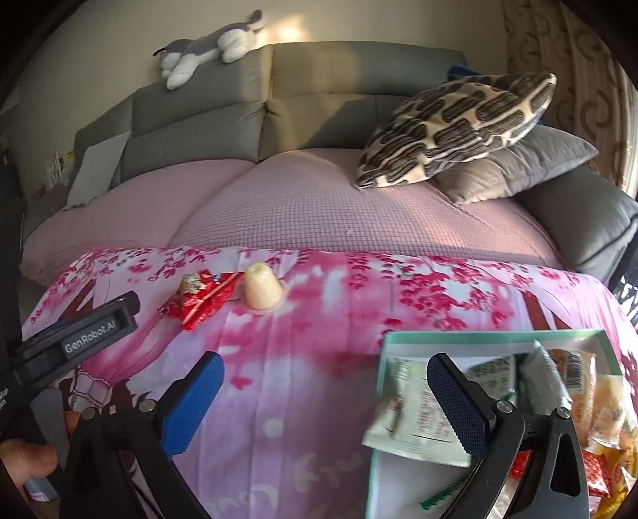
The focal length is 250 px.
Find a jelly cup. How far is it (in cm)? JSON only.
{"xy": [262, 287], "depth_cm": 21.9}
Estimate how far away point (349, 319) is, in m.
0.213
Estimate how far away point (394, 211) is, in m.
0.347
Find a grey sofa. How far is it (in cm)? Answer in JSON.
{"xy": [247, 100], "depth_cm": 71.2}
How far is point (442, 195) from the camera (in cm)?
36.8
